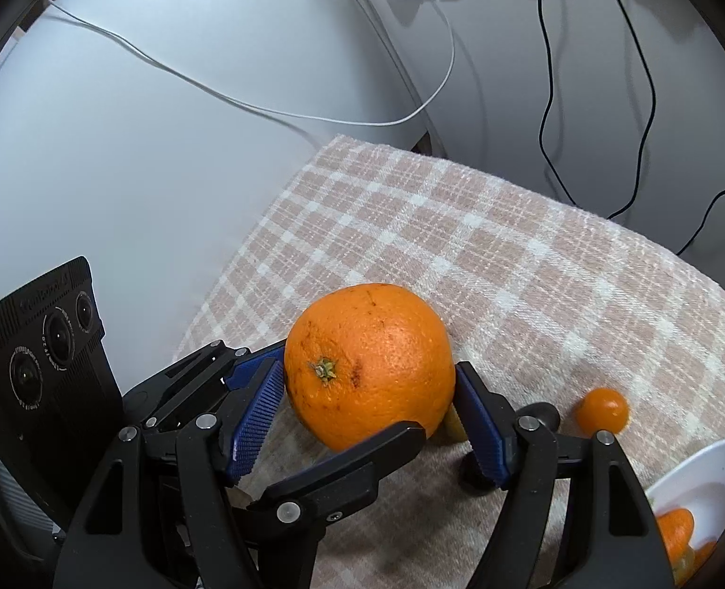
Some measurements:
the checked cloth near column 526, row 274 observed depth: 148 millimeters
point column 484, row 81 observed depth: 264 millimeters
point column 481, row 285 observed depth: 160 millimeters
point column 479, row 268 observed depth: 165 millimeters
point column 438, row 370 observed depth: 98 millimeters
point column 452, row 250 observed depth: 179 millimeters
